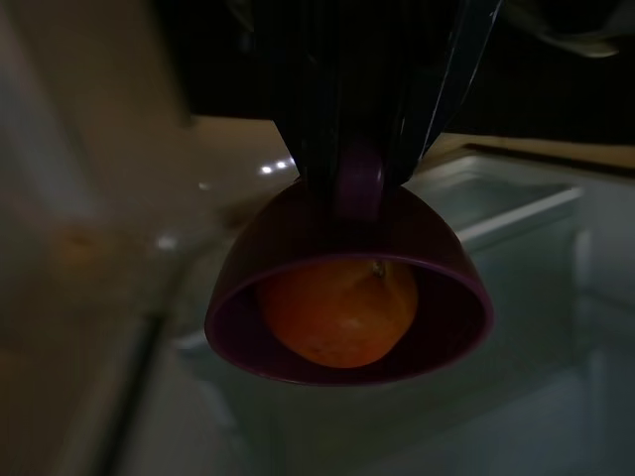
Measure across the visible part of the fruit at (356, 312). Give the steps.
Actual size ≈ 4.2 cm
Opposite edges: (264, 323), (417, 305)
Size in pixels = √((417 - 264)² + (323 - 305)²) = 154 px
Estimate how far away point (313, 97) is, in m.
0.064
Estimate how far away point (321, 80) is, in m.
0.062
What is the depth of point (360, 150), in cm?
7.4
